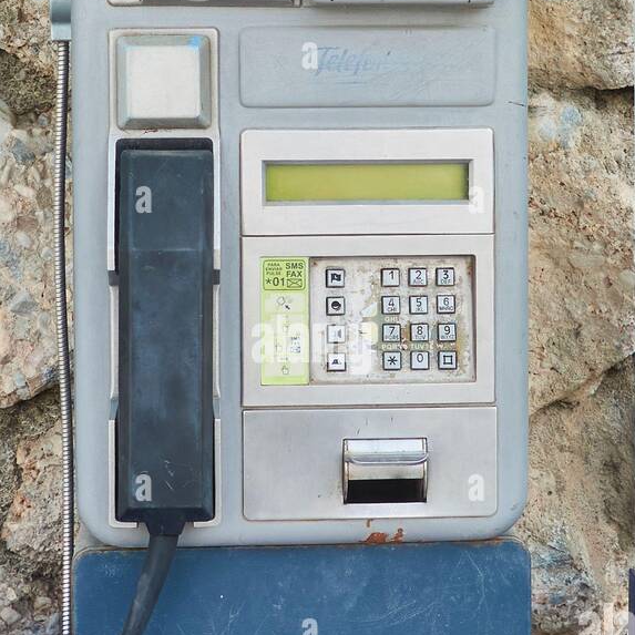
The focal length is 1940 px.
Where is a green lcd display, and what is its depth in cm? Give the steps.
Location: (367, 182)
Edge pixels: (266, 182), (469, 181)
Size in pixels = √((469 − 266)² + (182 − 181)²) = 203 px
Real size ≈ 11.4 cm
Depth = focal length × real size ÷ size in pixels = 1940 × 11.4 ÷ 203 = 108.9 cm
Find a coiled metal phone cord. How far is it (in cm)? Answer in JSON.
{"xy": [157, 526], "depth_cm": 107.9}
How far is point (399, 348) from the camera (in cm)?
109.4
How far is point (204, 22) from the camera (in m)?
1.082
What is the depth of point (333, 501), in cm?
109.9
